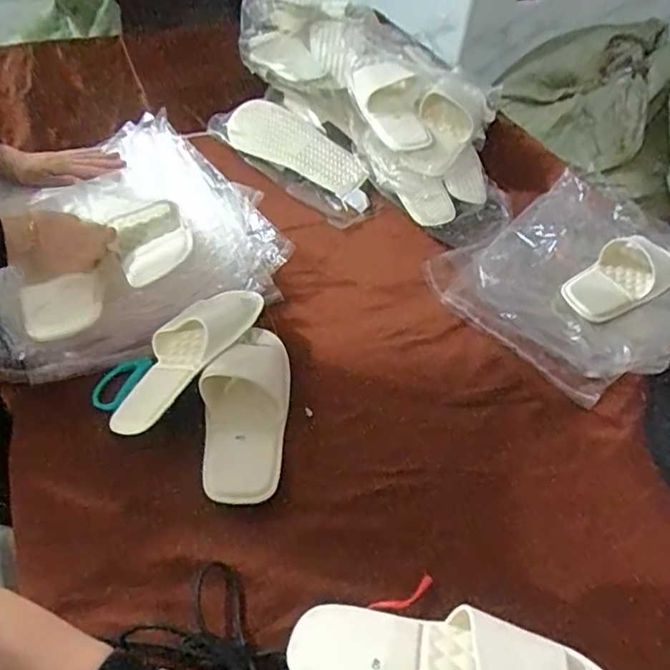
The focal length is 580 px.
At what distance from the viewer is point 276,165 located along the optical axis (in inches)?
39.47

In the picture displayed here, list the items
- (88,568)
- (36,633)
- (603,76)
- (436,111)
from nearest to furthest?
(36,633) → (88,568) → (436,111) → (603,76)

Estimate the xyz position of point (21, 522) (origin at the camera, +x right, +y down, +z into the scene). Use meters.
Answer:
(-0.317, 0.190, 0.581)

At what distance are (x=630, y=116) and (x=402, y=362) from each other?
1.453m

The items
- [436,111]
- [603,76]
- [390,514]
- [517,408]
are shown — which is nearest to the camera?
[390,514]

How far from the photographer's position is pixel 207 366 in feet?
2.111

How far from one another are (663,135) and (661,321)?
1.291 m

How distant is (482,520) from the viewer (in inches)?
24.21

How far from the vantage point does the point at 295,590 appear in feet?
1.800

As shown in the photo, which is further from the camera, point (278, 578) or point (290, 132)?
point (290, 132)

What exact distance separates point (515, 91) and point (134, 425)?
1.592m

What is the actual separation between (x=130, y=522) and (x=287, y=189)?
1.964ft

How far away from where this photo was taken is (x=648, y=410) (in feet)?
2.269

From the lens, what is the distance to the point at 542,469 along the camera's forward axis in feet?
2.162

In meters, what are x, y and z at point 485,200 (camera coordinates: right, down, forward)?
(0.254, -0.227, 0.970)

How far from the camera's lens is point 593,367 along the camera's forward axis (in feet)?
2.333

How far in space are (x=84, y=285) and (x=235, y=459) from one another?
315 mm

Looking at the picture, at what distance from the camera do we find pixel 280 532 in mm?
588

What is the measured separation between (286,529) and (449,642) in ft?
0.615

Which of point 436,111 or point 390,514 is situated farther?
point 436,111

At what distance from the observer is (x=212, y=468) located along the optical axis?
582 millimetres

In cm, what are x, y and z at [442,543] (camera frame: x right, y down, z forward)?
(11.0, 21.4, 58.9)

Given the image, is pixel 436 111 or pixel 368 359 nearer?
pixel 368 359
